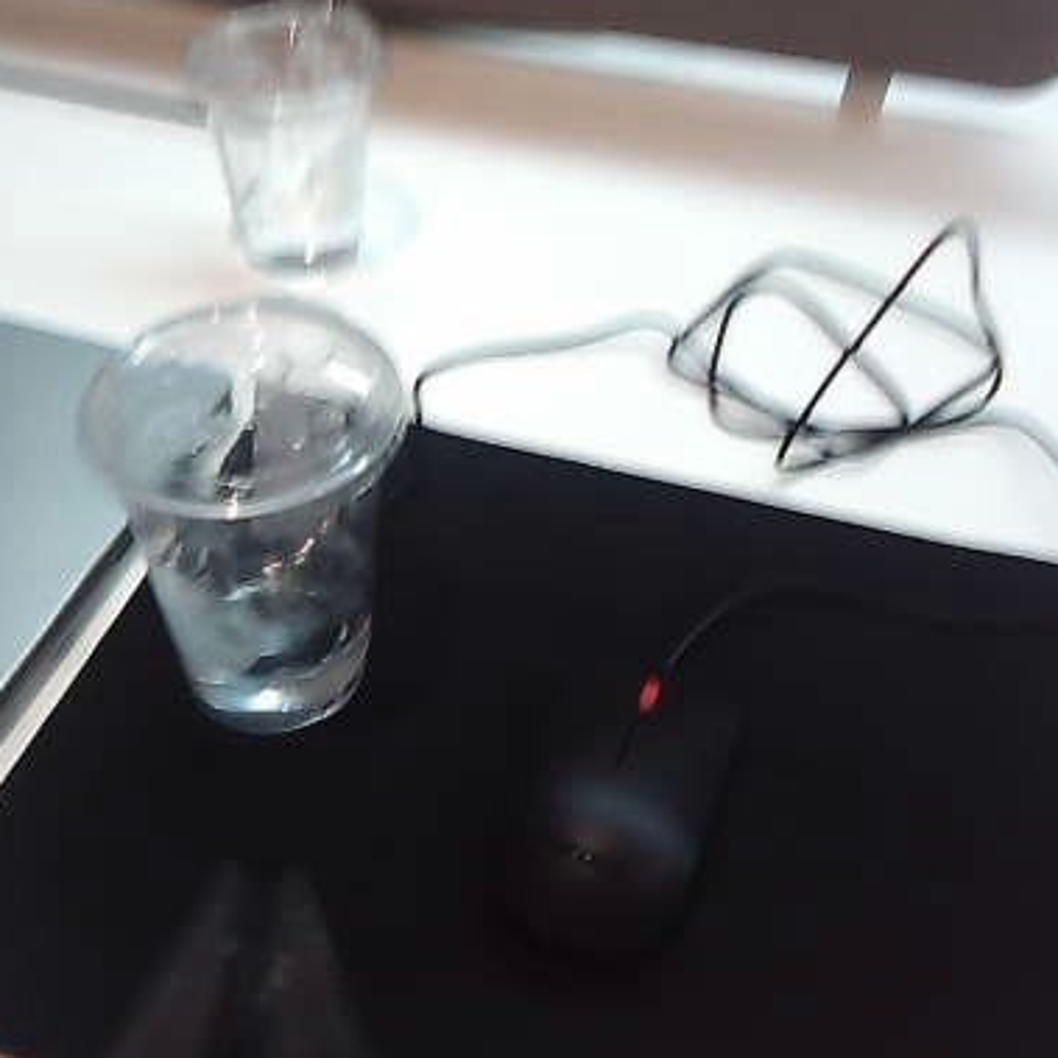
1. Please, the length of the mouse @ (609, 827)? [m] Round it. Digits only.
0.09
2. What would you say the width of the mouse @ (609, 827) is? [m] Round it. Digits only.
0.05
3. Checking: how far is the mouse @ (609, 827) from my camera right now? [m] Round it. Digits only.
0.37
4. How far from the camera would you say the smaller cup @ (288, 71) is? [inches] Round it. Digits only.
23
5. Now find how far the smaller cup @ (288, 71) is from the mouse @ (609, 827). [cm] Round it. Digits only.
36
